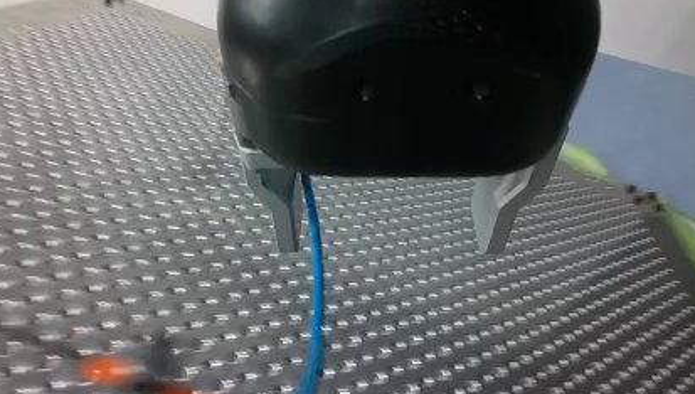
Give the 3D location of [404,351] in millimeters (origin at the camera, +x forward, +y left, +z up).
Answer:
(317, -36, -96)

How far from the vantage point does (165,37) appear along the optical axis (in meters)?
0.626

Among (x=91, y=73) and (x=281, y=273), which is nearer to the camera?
(x=281, y=273)

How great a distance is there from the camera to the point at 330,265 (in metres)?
0.364

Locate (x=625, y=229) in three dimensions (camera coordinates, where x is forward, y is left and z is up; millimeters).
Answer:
(583, -316, -37)

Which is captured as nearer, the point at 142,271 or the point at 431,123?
the point at 431,123

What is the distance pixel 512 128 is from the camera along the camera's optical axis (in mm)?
87

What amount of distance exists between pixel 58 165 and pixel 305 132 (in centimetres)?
33.7

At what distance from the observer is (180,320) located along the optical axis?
284 millimetres

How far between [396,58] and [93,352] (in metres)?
0.240

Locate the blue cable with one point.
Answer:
(315, 298)

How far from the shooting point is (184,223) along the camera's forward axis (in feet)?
1.158

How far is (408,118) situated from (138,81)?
48.5 cm

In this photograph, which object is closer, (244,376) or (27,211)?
(244,376)

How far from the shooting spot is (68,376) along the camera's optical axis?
238 millimetres

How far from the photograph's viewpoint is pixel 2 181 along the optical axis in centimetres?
33.4

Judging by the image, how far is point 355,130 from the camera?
0.087 m

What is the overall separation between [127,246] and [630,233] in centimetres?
52.5
